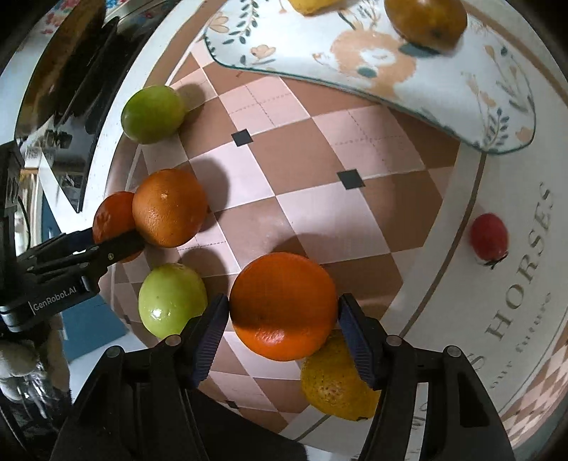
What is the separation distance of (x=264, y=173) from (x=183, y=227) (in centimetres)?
6.4

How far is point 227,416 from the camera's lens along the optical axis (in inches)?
7.13

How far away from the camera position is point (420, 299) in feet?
0.397

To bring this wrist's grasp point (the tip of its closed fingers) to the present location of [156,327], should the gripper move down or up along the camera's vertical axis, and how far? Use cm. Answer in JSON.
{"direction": "down", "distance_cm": 2.3}

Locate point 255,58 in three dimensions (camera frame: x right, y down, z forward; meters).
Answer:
(-0.020, -0.135, 0.119)

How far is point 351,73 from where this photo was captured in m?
0.106

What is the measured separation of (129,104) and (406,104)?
7.60 inches

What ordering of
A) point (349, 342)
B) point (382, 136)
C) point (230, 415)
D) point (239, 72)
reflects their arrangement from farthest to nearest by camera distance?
1. point (230, 415)
2. point (239, 72)
3. point (382, 136)
4. point (349, 342)

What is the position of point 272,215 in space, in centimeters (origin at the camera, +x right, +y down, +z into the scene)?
(-0.7, -1.7, 14.4)

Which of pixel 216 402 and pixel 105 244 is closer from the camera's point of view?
pixel 105 244

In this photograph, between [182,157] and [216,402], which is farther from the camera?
[216,402]

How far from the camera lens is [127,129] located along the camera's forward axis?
0.123 m

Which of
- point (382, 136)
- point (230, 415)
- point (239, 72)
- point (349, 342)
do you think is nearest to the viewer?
point (349, 342)

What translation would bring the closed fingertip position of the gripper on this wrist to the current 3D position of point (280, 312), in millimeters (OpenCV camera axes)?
(-2, -5, -36)

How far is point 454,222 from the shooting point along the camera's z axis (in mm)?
109

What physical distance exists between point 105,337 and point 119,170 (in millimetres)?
1344

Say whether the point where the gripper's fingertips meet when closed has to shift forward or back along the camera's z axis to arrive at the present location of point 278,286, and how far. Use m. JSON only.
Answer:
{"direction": "back", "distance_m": 0.033}

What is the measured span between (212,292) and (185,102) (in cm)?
16.9

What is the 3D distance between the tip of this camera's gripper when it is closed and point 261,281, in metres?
0.036

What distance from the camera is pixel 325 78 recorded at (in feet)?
0.328

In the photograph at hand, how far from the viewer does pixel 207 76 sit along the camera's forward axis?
14.5cm

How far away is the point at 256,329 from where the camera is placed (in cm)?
9.7

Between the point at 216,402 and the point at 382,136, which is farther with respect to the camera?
the point at 216,402

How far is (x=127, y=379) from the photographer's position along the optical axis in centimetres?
5.2

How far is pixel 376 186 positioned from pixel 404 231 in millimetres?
33

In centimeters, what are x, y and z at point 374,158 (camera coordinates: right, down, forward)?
(5.7, -5.1, 12.0)

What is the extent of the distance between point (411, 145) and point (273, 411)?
250 millimetres
